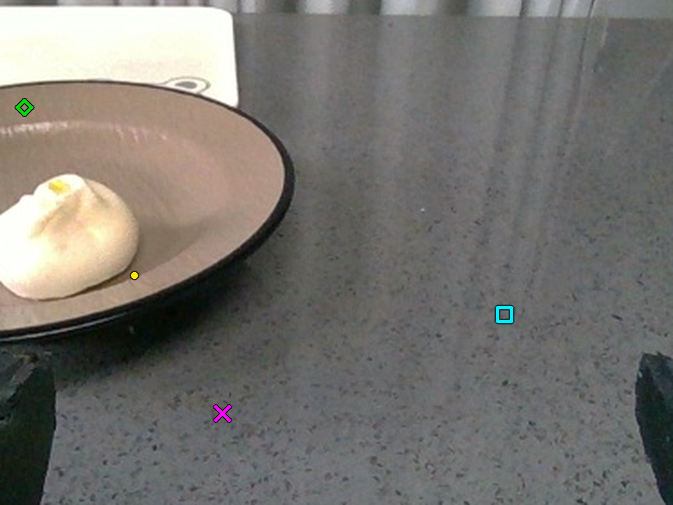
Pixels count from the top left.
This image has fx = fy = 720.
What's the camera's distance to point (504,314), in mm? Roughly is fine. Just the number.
319
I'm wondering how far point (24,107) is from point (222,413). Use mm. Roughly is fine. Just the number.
212
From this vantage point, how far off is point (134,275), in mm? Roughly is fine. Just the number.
282
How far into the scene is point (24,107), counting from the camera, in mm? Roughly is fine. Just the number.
363
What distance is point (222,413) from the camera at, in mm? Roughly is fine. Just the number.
257
